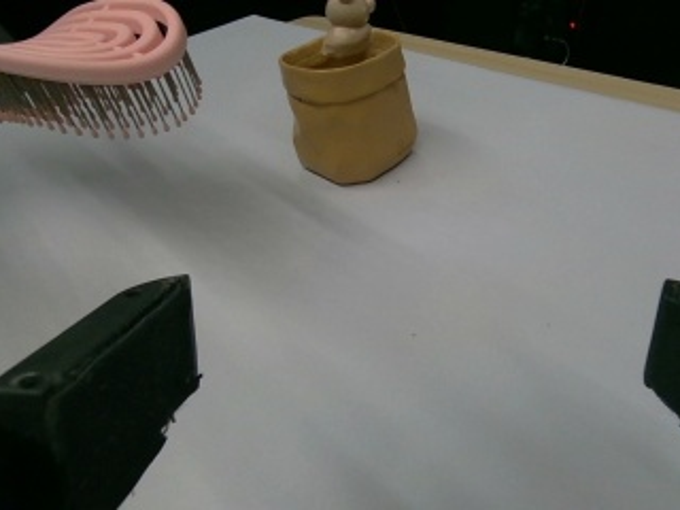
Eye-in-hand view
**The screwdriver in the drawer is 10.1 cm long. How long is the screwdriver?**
The screwdriver is 10.1 cm long.

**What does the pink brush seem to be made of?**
It seems to be made of plastic.

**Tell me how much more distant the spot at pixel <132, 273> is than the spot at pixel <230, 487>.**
0.099 m

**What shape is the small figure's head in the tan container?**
Rounded, like a bear's head

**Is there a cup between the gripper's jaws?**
No, there is only bare white surface between the jaws.

